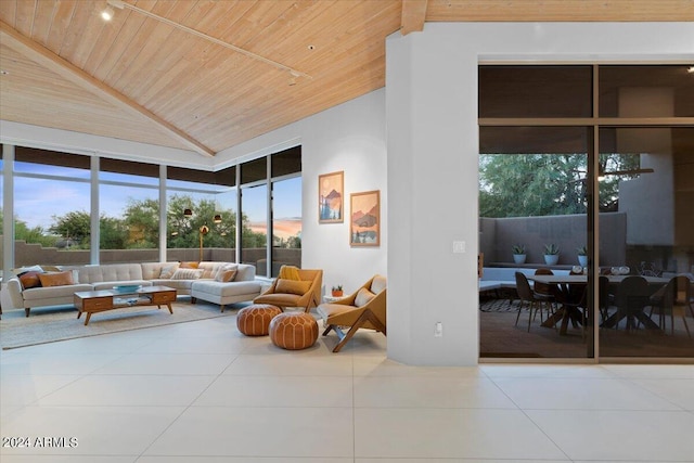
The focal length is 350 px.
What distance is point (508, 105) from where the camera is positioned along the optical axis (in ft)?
12.8

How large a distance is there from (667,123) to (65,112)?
9384 mm

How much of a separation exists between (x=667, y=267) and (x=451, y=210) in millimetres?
2421

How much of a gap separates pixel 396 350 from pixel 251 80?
439 cm

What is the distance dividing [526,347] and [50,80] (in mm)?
7787

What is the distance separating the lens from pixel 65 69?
5.16 meters

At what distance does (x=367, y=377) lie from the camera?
3.44 m

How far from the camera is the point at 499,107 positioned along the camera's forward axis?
12.8 ft

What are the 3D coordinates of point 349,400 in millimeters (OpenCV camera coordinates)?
(22, 1399, 2936)

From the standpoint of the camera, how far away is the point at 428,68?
3.82 m

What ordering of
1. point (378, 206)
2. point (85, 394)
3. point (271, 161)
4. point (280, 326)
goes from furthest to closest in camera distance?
1. point (271, 161)
2. point (378, 206)
3. point (280, 326)
4. point (85, 394)

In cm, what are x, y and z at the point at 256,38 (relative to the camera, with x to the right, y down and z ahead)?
(-108, -231, 425)

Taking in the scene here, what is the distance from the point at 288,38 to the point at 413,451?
171 inches

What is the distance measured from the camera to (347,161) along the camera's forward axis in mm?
6016

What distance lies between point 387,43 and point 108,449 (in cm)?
442

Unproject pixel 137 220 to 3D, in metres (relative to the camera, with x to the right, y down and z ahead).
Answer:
(-5.28, -0.27, 8.93)

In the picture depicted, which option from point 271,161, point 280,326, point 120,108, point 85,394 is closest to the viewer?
point 85,394

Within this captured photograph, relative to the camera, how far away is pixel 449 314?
3.79 meters

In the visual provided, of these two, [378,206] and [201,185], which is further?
[201,185]

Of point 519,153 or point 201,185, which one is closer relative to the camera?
point 519,153

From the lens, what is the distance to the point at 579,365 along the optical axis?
378 cm

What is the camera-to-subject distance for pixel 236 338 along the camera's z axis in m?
4.83
